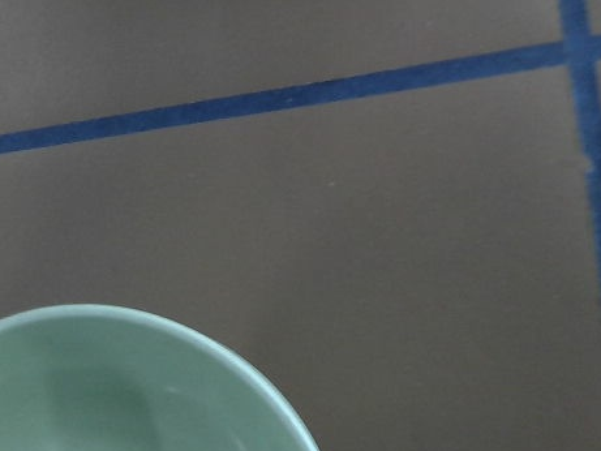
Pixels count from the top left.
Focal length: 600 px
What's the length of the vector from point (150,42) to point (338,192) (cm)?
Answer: Looks like 11.7 centimetres.
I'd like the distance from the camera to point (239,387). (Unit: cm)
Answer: Maybe 18.8 centimetres.
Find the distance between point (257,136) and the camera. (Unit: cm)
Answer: Approximately 26.0 centimetres.
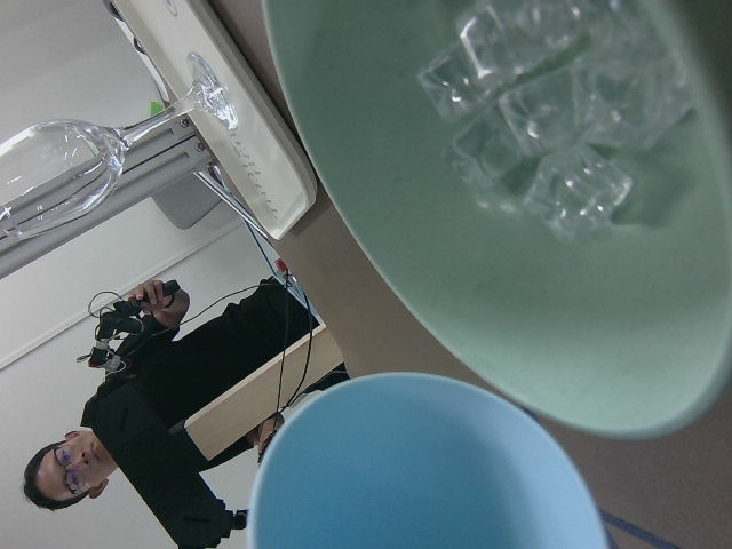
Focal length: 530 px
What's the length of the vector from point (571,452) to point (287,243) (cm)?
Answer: Looks like 38.0 centimetres.
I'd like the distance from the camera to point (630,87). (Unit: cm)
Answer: Maybe 12.7 centimetres.
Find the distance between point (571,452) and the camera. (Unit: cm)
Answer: Approximately 28.6 centimetres.
